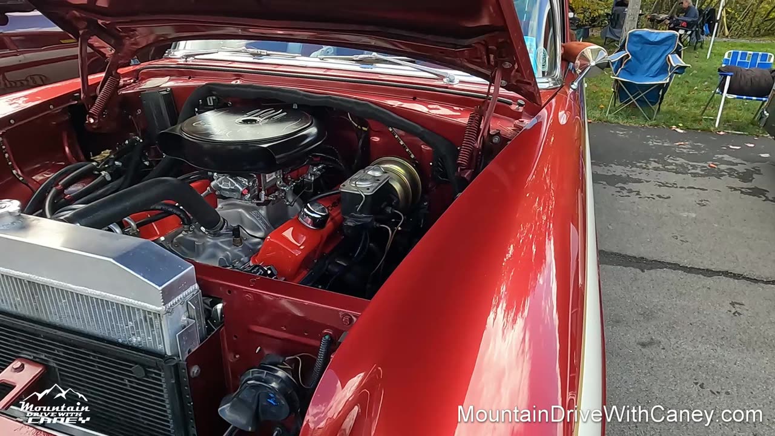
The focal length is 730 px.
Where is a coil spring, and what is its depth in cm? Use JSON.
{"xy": [469, 141], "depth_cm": 188.1}
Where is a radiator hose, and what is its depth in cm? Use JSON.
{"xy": [146, 201], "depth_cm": 171.4}
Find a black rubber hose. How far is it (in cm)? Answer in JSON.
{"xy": [338, 104], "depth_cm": 208.3}
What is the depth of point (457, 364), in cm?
114.8
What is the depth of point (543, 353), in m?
1.190
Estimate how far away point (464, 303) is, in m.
1.231
